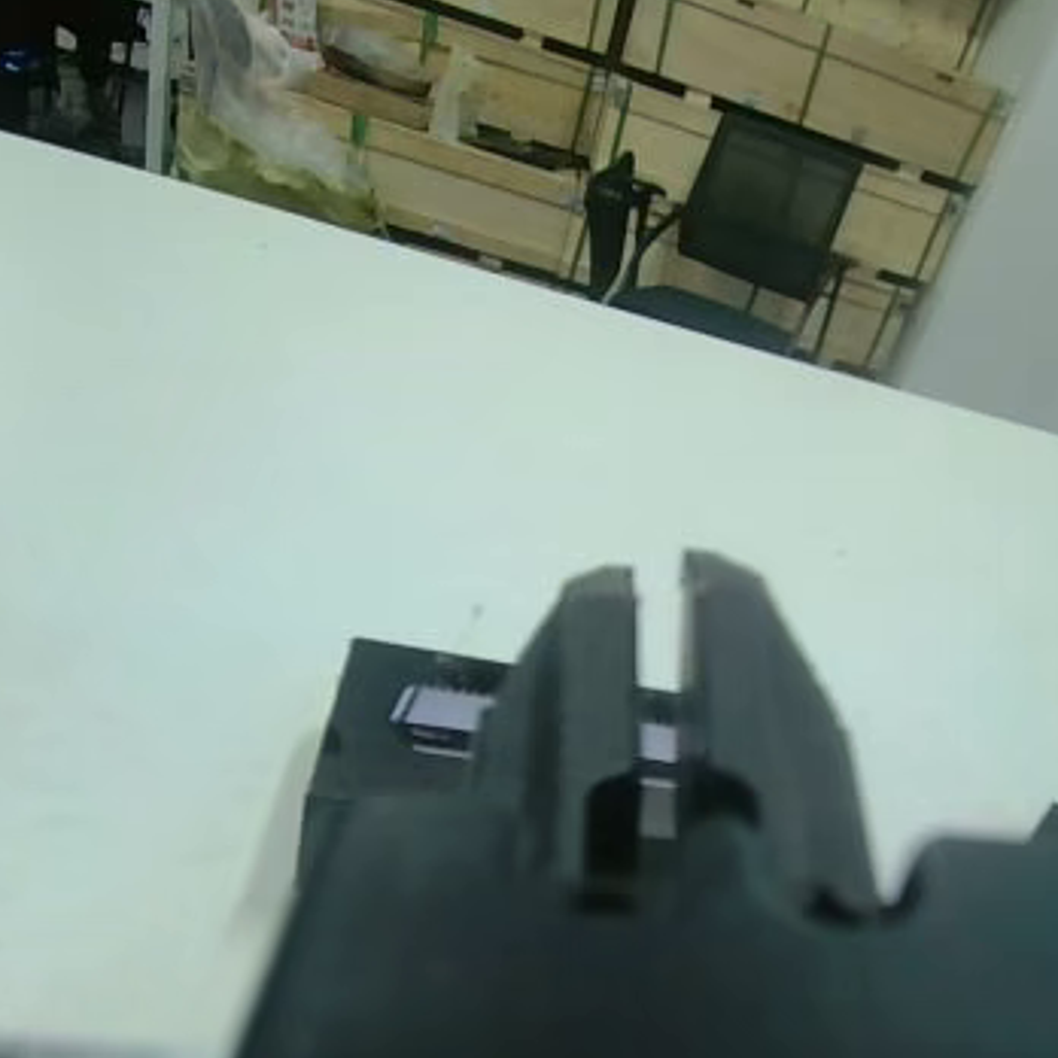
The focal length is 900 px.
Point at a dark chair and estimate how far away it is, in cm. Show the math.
Position in the image: (767, 223)
Edges: (592, 184), (834, 254)
Apparent span = √((834 - 592)² + (254 - 184)²) = 252 px
Real span ≈ 69.9 cm
Depth = focal length × real span / apparent span = 900 × 69.9 / 252 = 249.6 cm
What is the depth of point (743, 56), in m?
2.682
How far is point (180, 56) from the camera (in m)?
2.490
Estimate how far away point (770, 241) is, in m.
2.531
